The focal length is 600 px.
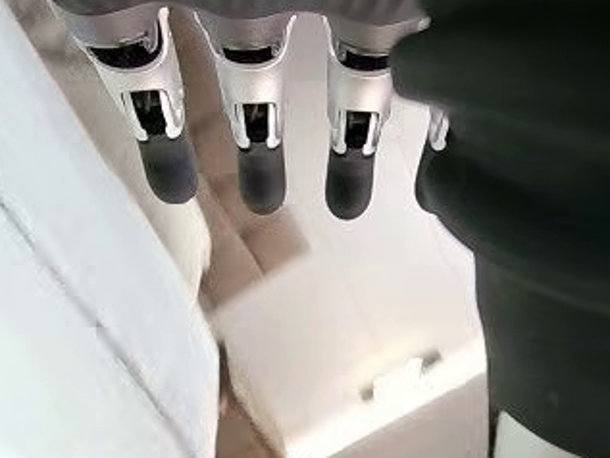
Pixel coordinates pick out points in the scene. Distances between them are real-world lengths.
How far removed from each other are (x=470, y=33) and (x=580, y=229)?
0.070 feet

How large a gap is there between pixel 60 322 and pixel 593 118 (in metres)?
0.74

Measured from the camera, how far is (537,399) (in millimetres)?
73

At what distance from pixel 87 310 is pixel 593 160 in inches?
32.56

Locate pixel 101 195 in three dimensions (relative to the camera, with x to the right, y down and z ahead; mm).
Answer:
(-373, -57, 1145)

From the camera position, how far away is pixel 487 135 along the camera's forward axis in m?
0.07

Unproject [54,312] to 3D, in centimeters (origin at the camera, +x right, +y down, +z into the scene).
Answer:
(-29.4, 10.0, 71.0)

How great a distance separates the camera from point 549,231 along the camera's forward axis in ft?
0.20

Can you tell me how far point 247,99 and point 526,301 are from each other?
109mm

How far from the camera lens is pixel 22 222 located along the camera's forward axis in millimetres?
774

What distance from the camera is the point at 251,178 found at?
7.31 inches

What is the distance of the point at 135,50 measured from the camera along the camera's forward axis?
13.2 cm

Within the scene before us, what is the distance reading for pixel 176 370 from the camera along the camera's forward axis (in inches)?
40.61

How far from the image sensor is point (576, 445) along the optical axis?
73 mm

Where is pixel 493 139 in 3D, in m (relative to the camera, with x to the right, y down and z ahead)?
(0.019, -0.009, 0.065)

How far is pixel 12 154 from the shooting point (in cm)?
84.9

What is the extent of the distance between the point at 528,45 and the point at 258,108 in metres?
0.11
